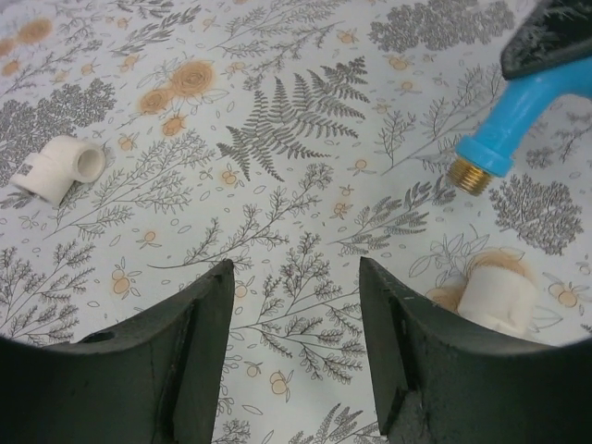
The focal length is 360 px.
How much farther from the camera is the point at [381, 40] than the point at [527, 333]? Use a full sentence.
Compared with the point at [527, 333], the point at [381, 40] is farther from the lens by 4.4 inches.
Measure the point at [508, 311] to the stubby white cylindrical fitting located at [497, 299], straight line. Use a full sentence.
The actual distance between the point at [508, 311] and the stubby white cylindrical fitting located at [497, 299] is close to 0.3 inches.
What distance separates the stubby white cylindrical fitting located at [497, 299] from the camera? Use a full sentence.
The estimated depth of the stubby white cylindrical fitting located at [497, 299] from the camera is 8.1 inches.
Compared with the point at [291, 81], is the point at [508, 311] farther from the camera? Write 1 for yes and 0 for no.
0
